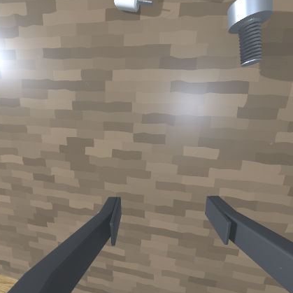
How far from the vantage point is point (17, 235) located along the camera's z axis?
0.321 meters

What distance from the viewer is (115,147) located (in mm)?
257

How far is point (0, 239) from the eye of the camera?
0.332m

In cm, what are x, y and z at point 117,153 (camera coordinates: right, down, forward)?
(-4.5, 1.3, 25.8)

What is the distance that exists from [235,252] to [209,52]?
0.281 meters

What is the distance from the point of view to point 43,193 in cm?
29.3

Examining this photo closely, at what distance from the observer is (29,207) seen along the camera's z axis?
0.304 meters

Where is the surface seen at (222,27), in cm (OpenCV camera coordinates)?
(8.5, -13.2, 21.4)

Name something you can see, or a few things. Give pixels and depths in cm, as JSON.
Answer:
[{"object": "bolt", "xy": [249, 22], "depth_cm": 18.6}]

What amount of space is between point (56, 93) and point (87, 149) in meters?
0.093

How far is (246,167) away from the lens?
22.9cm

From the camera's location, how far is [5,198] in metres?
0.311

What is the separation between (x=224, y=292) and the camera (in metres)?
0.259

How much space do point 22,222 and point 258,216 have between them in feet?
1.356
